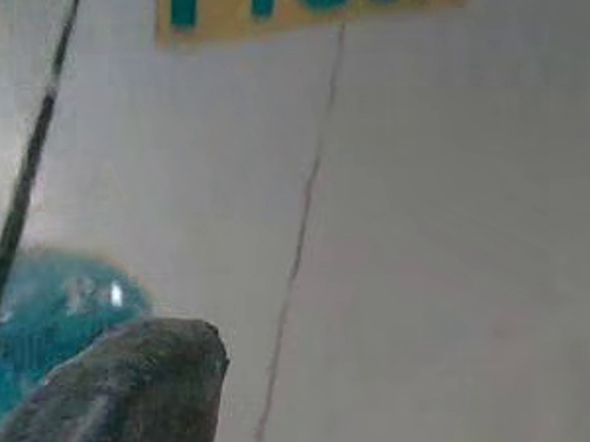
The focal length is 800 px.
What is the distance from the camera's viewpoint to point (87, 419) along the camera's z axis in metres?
0.073

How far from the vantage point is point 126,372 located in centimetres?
8.0

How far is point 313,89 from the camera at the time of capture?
0.232m

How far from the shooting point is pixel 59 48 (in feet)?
0.607

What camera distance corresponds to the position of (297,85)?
8.99 inches

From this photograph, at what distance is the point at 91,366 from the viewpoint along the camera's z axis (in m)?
0.082

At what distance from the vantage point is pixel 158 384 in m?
0.081

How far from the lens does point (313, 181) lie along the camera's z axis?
242mm

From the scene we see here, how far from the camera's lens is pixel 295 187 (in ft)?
0.785
